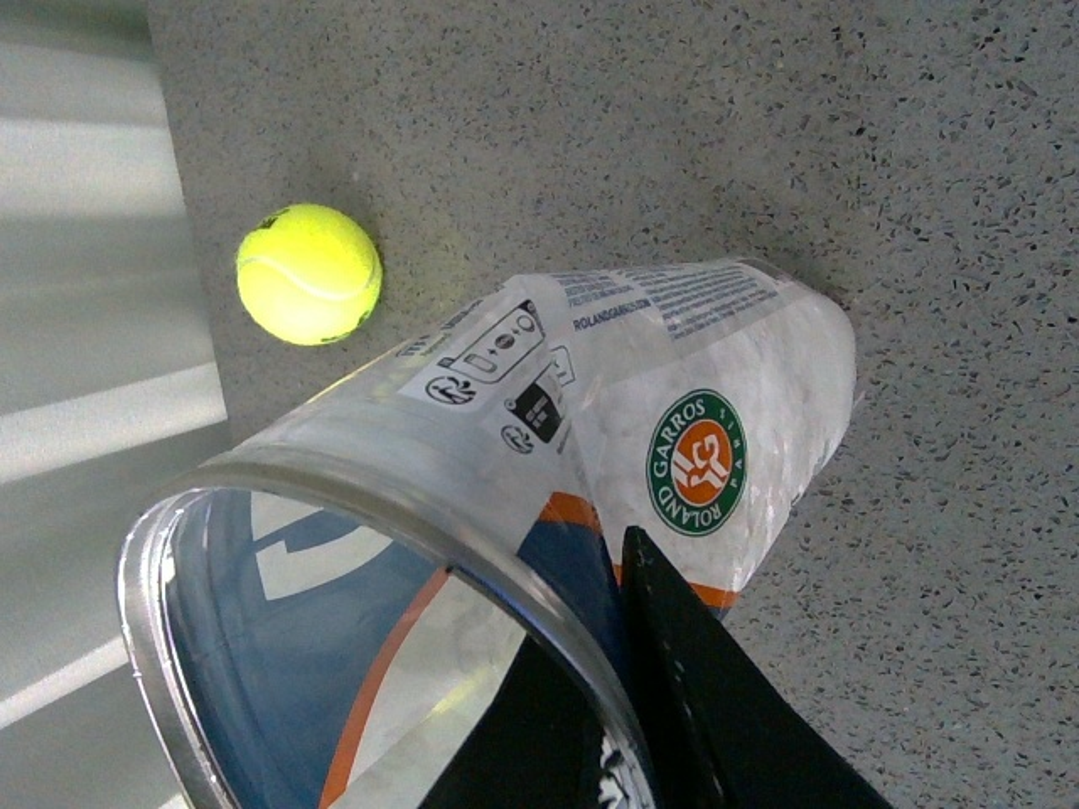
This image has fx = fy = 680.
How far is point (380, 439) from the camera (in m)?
0.072
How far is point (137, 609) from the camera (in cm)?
9.9
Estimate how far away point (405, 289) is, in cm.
35.1
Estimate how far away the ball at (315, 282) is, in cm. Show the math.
Physical size ≈ 6.5 cm
Endpoints: (258, 225), (358, 325)
Apparent size = √((358 − 258)² + (325 − 225)²) = 141 px
Distance from the camera = focal length × physical size / apparent size = 680 × 6.5 / 141 = 31.3 cm
